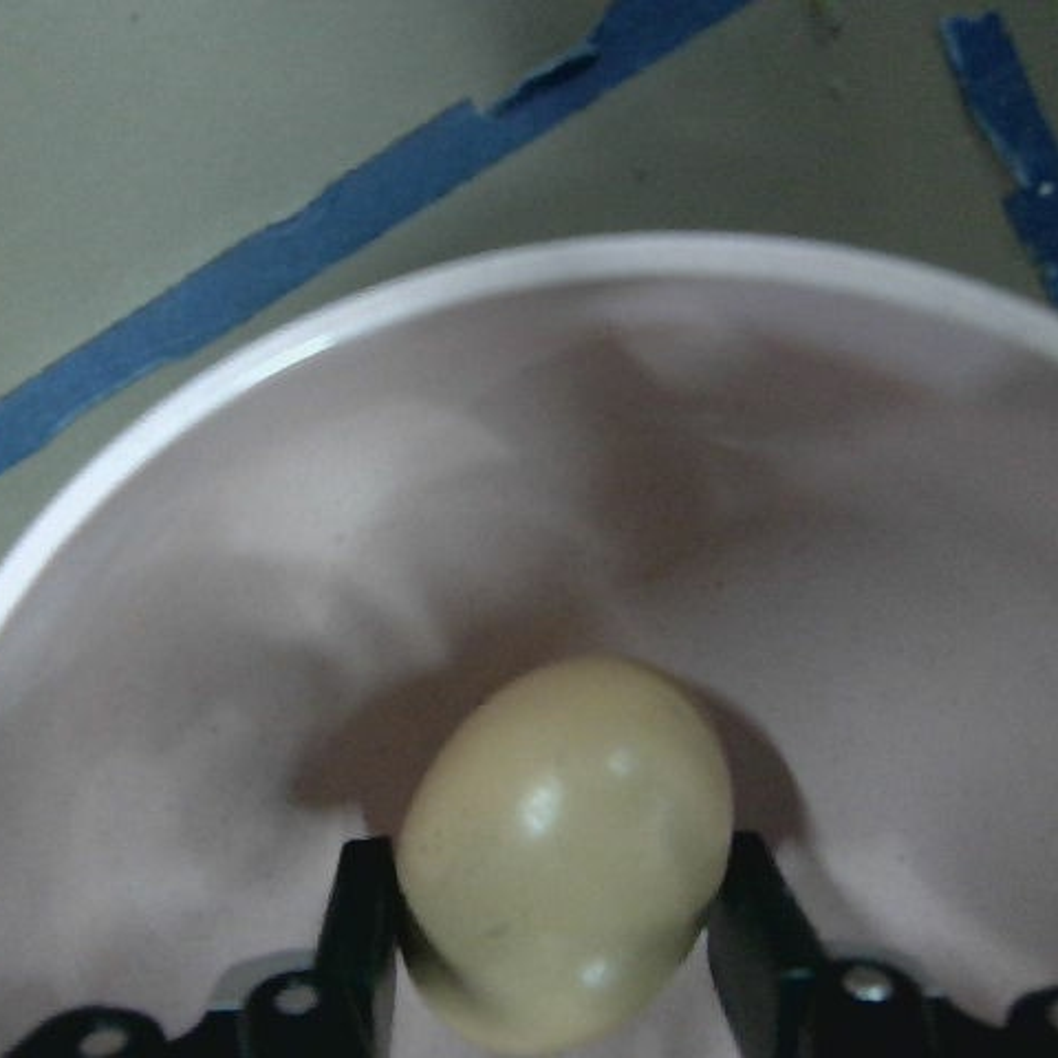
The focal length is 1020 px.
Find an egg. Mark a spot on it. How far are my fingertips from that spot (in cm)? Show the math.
Where the fingertips would meet: pixel (547, 898), depth ≈ 16.0 cm
Egg: pixel (567, 825), depth ≈ 13.4 cm
Forward = object depth - fingertip depth = 13.4 - 16.0 = -2.6 cm
Right of the fingertips ≈ 0.1 cm
Down from the fingertips ≈ -1.9 cm
Distance = √(forward² + right² + down²) = √((-2.6)² + 0.1² + (-1.9)²) = 3.2 cm
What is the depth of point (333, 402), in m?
0.133
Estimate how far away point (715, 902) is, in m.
0.144
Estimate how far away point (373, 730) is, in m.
0.162
